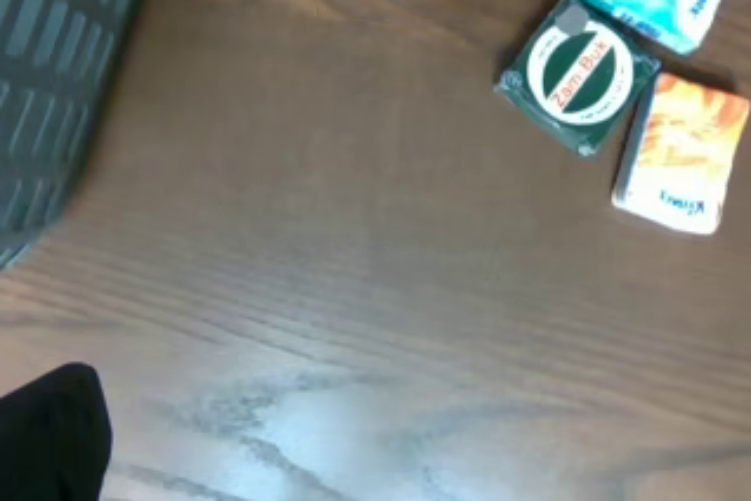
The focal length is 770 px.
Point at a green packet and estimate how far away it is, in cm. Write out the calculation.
Location: (577, 76)
Edges: (530, 38), (625, 113)
Size in pixels = sqrt((625 - 530)^2 + (113 - 38)^2) = 121 px
Physical size: about 6.3 cm
Distance = focal length * physical size / size in pixels = 770 * 6.3 / 121 = 40.1 cm
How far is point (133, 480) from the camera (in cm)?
39.1
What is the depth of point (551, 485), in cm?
40.8
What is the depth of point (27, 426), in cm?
7.9
